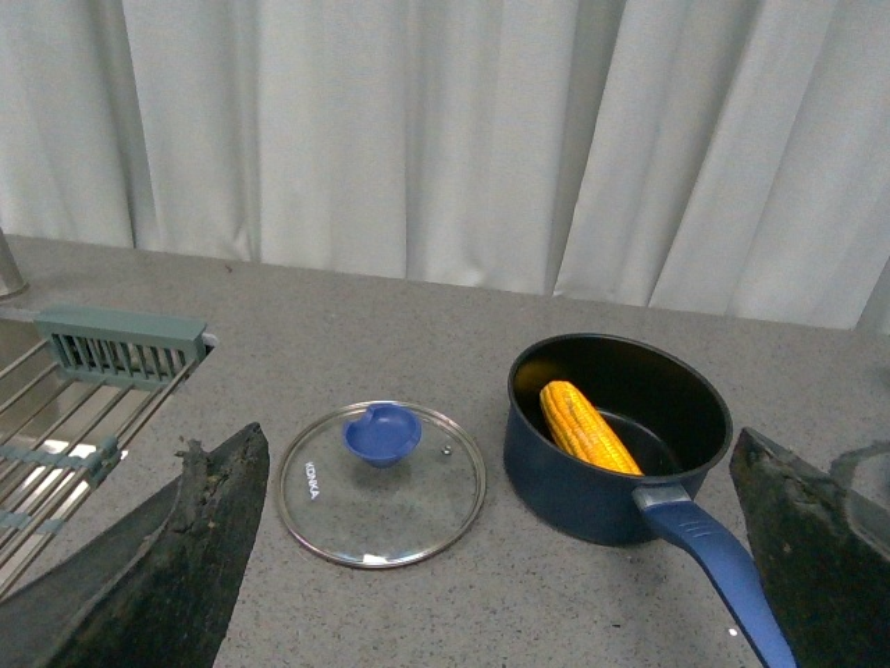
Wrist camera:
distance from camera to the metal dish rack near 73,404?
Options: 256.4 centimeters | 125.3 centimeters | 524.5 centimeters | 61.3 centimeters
61.3 centimeters
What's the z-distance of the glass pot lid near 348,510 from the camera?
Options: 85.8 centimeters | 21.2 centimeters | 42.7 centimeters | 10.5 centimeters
42.7 centimeters
